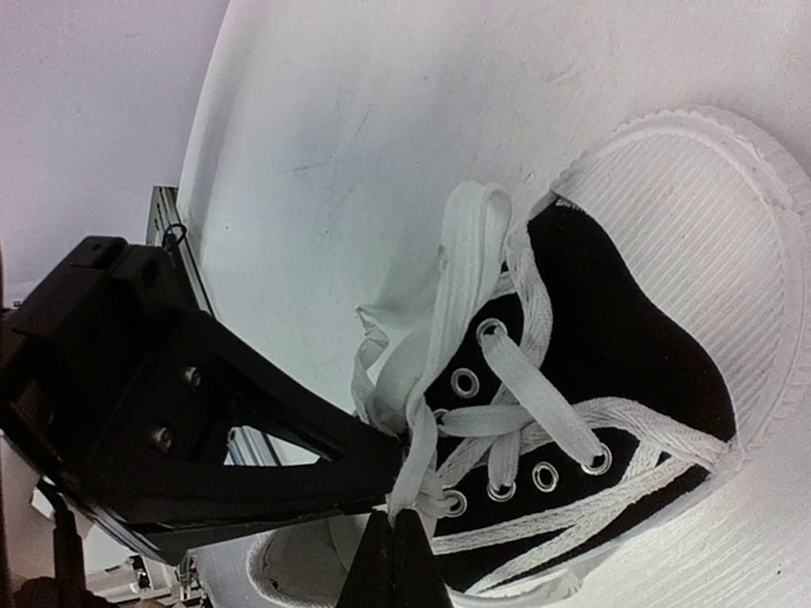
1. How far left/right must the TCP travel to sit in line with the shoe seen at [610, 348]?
right 4.8 centimeters
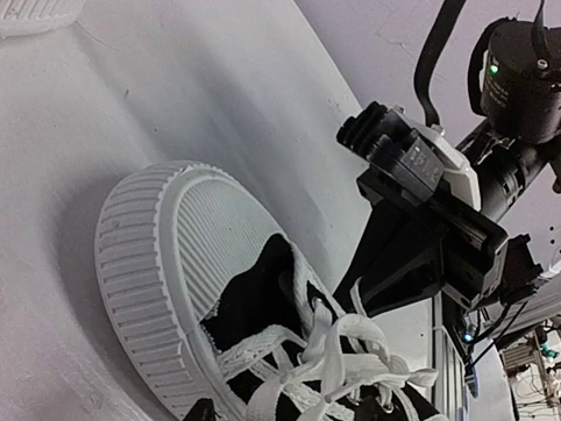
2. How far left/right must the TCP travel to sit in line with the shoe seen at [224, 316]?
left 2.0 centimeters
